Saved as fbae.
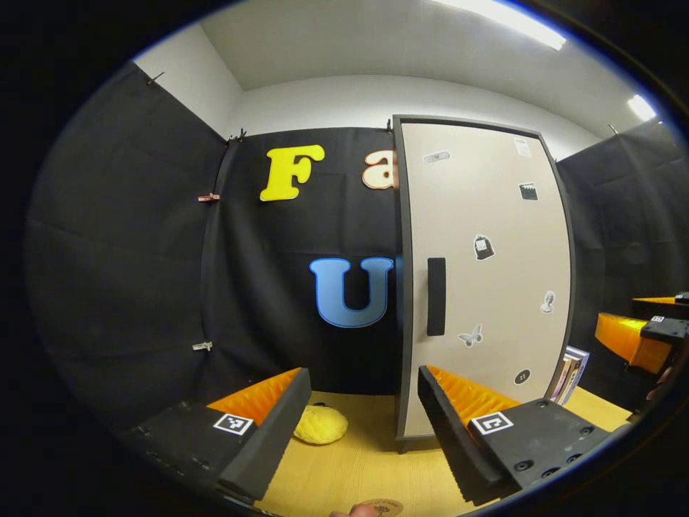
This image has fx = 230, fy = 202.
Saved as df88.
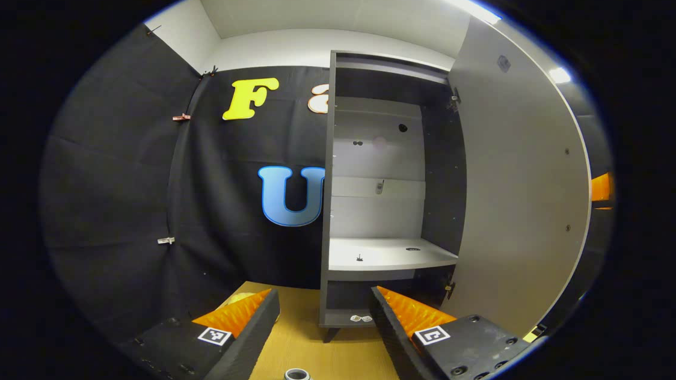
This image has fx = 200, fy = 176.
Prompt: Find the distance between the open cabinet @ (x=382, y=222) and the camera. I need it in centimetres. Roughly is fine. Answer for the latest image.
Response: Approximately 68 cm

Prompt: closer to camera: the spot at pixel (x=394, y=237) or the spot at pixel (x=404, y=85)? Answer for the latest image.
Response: The spot at pixel (x=404, y=85)

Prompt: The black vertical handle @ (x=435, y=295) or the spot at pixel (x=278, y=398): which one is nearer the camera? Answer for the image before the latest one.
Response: The spot at pixel (x=278, y=398)

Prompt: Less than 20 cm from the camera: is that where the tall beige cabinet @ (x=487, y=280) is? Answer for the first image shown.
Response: No

